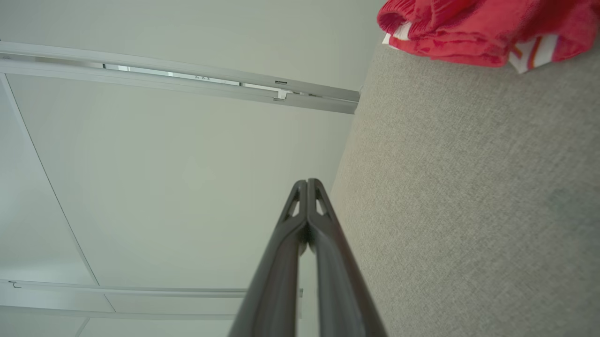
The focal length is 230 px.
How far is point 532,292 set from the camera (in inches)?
4.36

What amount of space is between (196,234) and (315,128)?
0.61 m

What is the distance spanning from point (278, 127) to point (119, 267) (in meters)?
0.92

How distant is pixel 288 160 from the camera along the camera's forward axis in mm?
748

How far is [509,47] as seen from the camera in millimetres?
106

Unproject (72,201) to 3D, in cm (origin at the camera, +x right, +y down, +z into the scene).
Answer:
(-79.7, 11.8, 78.1)

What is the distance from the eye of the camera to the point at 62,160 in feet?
2.31

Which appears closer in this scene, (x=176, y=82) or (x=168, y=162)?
(x=176, y=82)

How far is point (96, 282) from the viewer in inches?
38.30

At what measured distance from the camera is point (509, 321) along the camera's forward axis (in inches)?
4.70

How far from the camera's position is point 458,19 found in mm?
128

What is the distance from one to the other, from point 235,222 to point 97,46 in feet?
2.21

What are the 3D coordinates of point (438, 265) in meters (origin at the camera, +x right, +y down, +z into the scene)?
(0.104, 0.073, 0.169)

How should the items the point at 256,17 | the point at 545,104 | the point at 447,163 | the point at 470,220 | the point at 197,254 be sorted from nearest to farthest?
1. the point at 545,104
2. the point at 470,220
3. the point at 447,163
4. the point at 256,17
5. the point at 197,254

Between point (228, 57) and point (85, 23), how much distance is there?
38.3 centimetres

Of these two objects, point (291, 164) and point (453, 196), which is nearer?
point (453, 196)

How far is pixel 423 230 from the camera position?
18.5 centimetres
